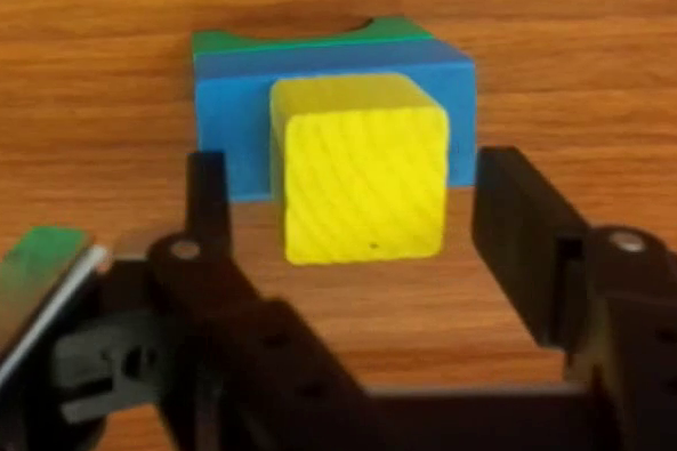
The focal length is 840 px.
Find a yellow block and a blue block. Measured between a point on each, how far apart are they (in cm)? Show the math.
Yellow block: at (361, 126), depth ≈ 15.2 cm
Blue block: at (234, 74), depth ≈ 17.8 cm
Difference across the image ≈ 2.5 cm
Depth difference = 17.8 - 15.2 = 2.6 cm
Total distance = √(difference across the image² + depth difference²) = √(2.5² + 2.6²) = 3.6 cm
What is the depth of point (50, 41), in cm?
23.4
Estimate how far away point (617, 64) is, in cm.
23.9
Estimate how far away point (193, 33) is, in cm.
23.4
